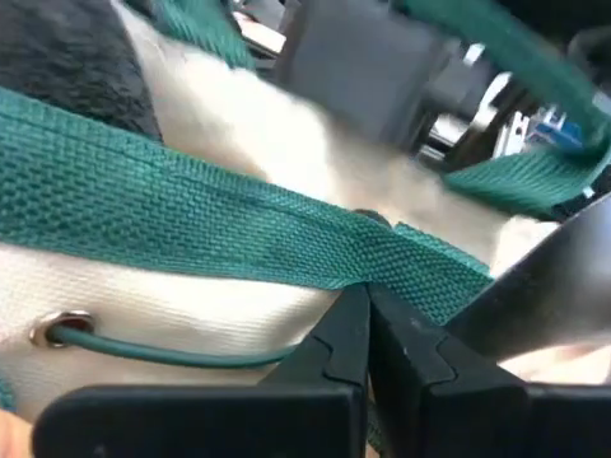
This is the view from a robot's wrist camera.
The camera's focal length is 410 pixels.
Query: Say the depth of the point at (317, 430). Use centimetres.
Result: roughly 3.5 cm
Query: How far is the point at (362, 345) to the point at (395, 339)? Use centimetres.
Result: roughly 0.6 cm
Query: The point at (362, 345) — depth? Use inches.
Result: roughly 2.8 in
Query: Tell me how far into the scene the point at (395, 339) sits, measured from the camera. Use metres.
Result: roughly 0.072 m
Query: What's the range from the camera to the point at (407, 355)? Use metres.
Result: roughly 0.066 m
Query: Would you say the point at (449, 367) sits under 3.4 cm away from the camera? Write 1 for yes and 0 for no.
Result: 0
